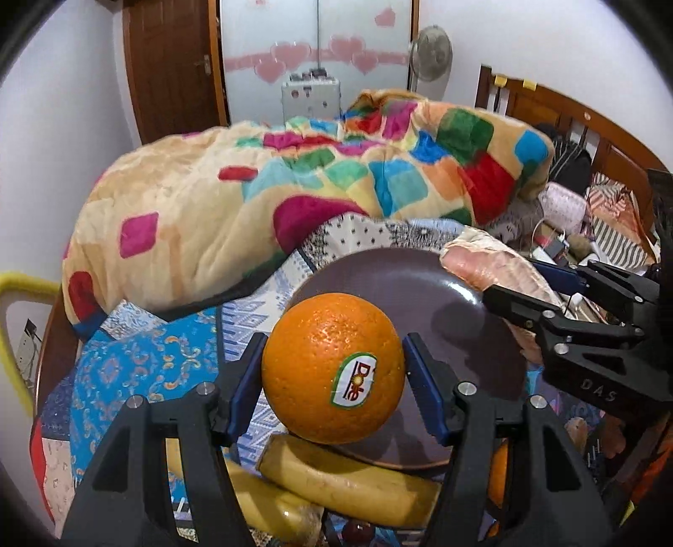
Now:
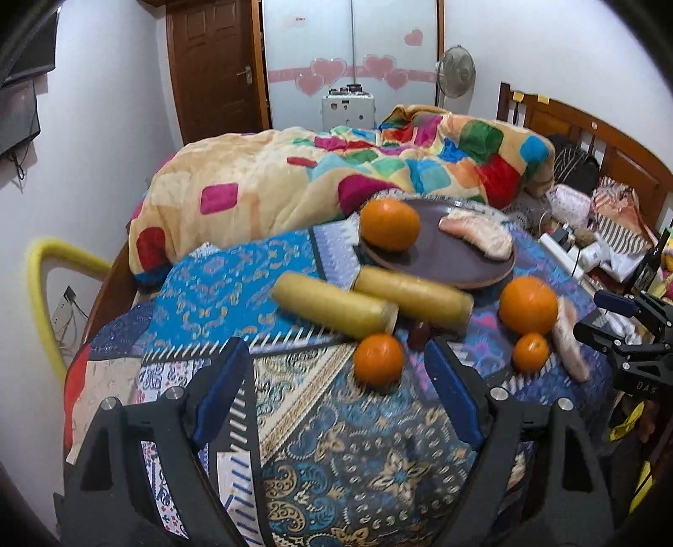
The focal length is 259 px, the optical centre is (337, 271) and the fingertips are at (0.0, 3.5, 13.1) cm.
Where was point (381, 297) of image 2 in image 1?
[298, 496]
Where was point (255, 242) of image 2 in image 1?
[153, 331]
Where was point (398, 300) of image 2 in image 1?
[323, 502]
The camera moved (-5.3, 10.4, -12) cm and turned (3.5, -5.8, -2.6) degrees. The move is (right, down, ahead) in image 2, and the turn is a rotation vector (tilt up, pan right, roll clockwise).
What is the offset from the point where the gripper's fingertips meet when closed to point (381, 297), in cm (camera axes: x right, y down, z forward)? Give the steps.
Same point in image 1: (298, 496)
Lens distortion: too large to triangulate
Depth by eye ≈ 21.5 cm
Right of the camera = (x − centre x) × depth ÷ focal length = (381 − 337) × 21.5 ÷ 259 = 3.7 cm
Down from the camera = (y − centre y) × depth ÷ focal length = (297 − 271) × 21.5 ÷ 259 = 2.2 cm
Offset = (right, down, depth) − fingertips = (3.7, 2.2, 21.5) − (0.0, 3.5, 13.1) = (3.7, -1.3, 8.4) cm
Between the fingers? no
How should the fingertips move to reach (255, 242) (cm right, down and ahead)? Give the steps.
Same point in image 1: (153, 331)
Lens distortion: too large to triangulate
Depth by eye ≈ 32.9 cm
Right of the camera ≈ -10.8 cm
Down from the camera ≈ -3.7 cm
Offset = (right, down, depth) − fingertips = (-10.8, -3.7, 32.9) − (0.0, 3.5, 13.1) = (-10.8, -7.2, 19.8) cm
Between the fingers? no
